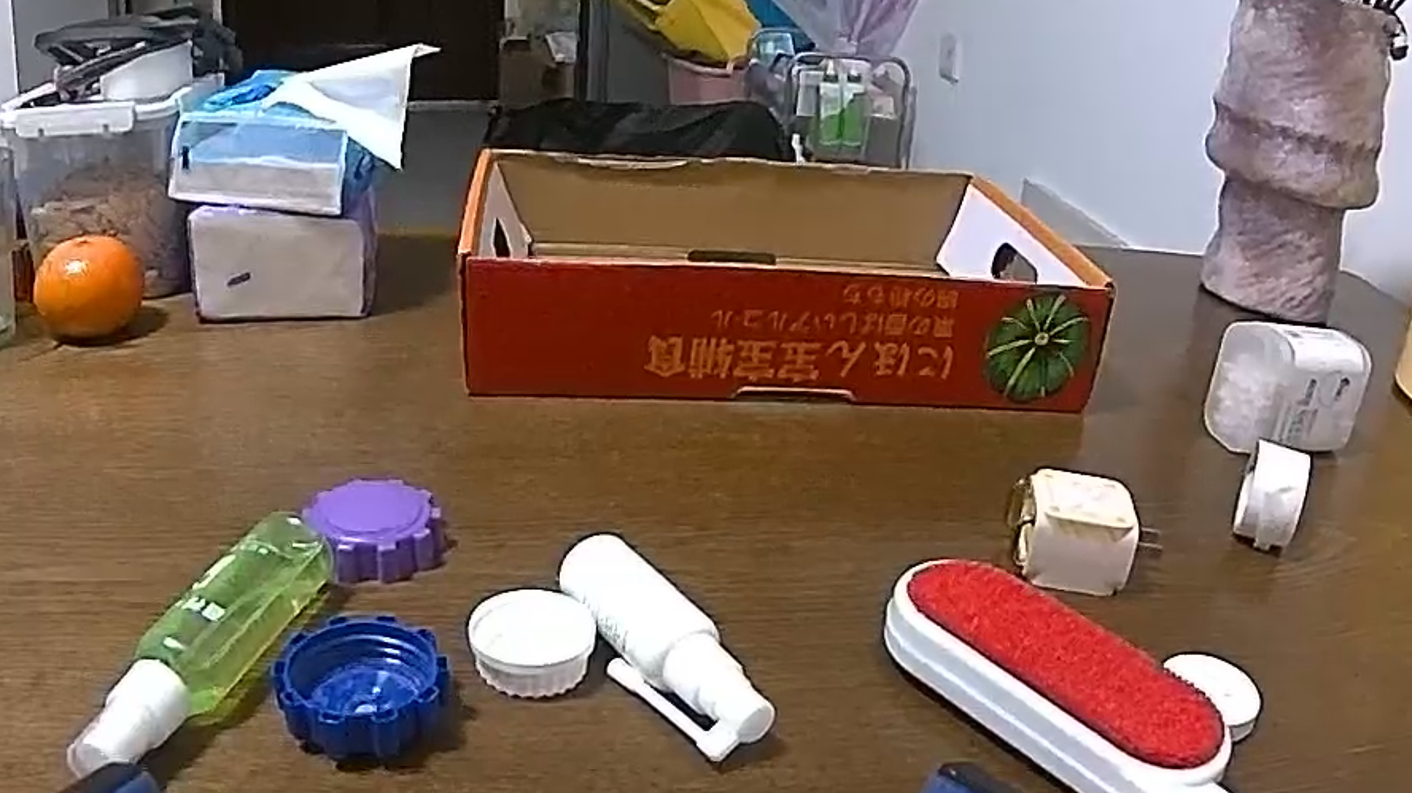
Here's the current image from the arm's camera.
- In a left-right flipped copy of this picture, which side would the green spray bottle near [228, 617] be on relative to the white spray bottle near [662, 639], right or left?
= right
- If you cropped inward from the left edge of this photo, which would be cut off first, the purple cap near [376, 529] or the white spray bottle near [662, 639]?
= the purple cap
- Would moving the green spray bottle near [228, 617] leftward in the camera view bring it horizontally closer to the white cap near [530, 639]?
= no
